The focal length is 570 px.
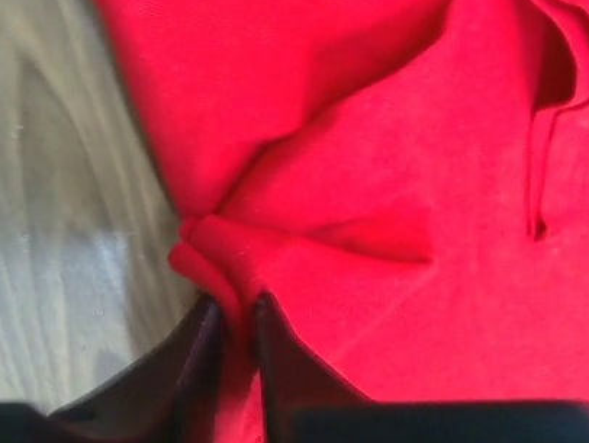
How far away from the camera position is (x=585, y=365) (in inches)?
12.27

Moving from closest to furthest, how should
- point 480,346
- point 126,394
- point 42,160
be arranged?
point 126,394 < point 42,160 < point 480,346

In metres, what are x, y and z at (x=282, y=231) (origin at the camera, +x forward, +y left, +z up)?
(0.158, 0.004, -0.003)

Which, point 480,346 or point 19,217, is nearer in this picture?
point 19,217

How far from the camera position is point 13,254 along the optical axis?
146 mm

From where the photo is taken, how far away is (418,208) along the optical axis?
0.19m

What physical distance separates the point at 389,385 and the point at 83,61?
0.587 ft

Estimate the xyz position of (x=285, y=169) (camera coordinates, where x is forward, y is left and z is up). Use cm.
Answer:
(15.4, 0.3, 1.4)

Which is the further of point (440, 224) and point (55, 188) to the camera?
point (440, 224)

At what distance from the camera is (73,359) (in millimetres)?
169

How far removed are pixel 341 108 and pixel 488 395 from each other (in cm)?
19.1

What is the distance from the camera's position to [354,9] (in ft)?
0.50

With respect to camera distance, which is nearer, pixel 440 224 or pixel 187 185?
pixel 187 185

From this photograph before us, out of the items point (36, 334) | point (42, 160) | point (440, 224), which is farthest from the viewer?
point (440, 224)

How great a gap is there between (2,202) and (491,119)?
155mm

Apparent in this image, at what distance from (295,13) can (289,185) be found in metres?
0.04

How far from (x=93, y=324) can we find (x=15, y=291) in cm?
2.6

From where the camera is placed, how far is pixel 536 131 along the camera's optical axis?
0.21 metres

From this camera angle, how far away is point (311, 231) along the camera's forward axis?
0.548 feet

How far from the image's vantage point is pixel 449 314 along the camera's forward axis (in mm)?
238

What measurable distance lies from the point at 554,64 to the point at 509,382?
163 mm

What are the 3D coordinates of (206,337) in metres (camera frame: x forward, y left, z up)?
(0.112, 0.017, -0.023)

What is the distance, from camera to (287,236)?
6.16 inches
